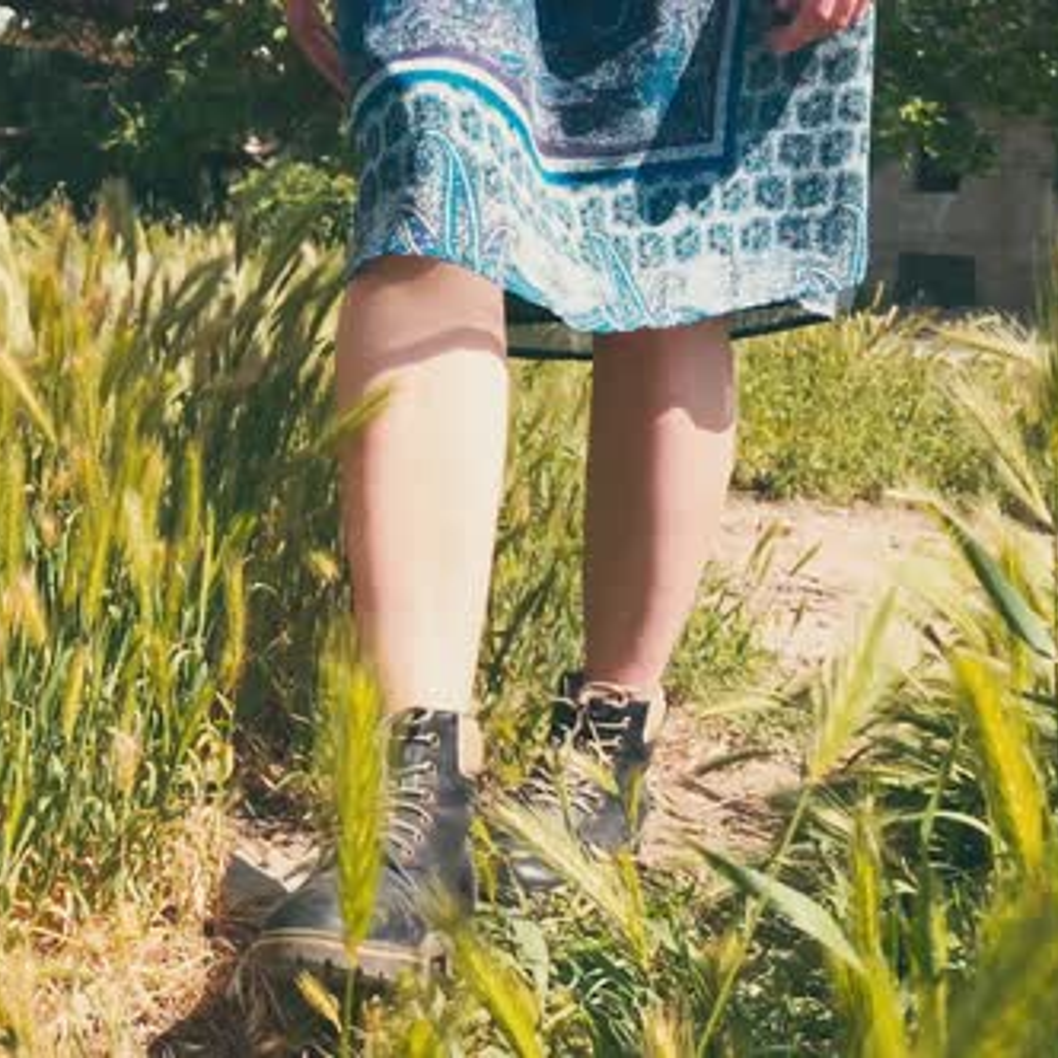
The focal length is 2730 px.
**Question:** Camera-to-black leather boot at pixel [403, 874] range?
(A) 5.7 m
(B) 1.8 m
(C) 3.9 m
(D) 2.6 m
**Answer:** (B) 1.8 m

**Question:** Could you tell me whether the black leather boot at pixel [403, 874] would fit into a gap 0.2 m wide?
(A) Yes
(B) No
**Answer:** (A) Yes

